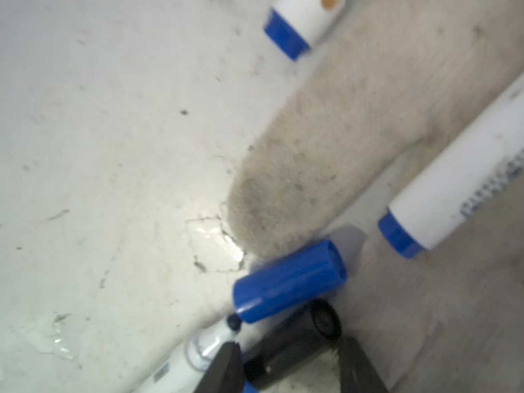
- Should the operator aim the camera further left or right to frame the white knitted glove in the middle?
- right
- To protect a centred gripper from the white knitted glove, on which side should a bumper pad go, right or left?
- right
- With y measured upward from the image's bottom edge, is the y of the black pen cap seen at (x=291, y=349) less than the y of the white knitted glove?
- yes
- To drag a selection box from the center of the white knitted glove to the center of the black pen cap seen at (x=291, y=349) in top-origin pixel coordinates, would the y displacement be positive or negative?
- positive
